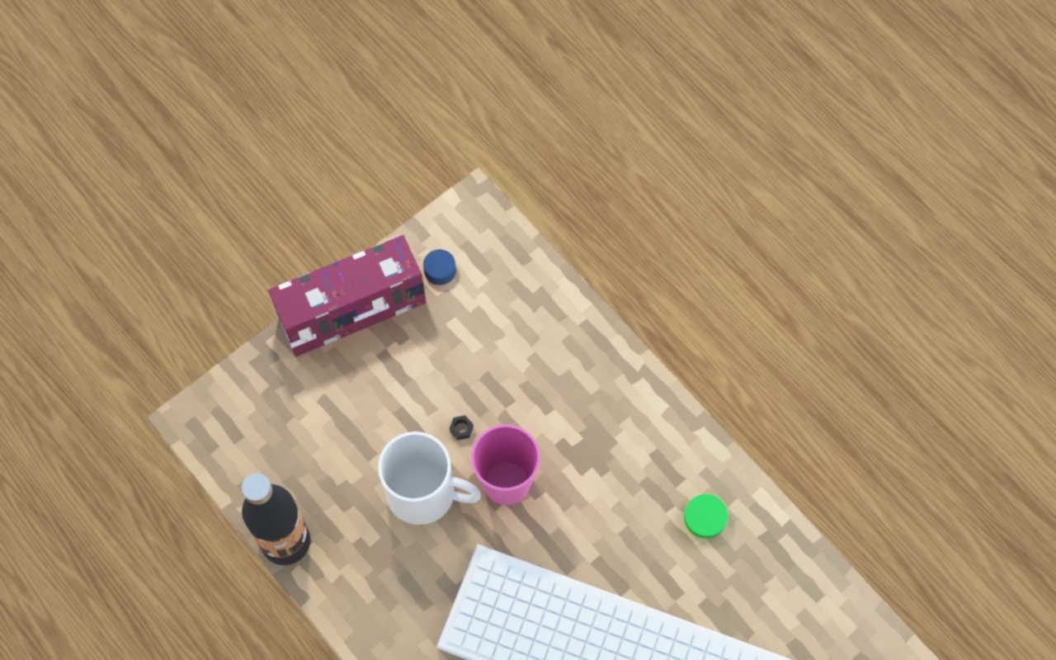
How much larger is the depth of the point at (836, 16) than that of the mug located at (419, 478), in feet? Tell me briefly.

About 3.3 ft.

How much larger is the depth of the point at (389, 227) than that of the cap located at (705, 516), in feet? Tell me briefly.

About 2.9 ft.

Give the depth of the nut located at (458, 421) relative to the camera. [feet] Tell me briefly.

About 6.8 ft.

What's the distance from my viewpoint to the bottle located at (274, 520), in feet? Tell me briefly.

6.2 ft.

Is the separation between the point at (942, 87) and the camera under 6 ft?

no

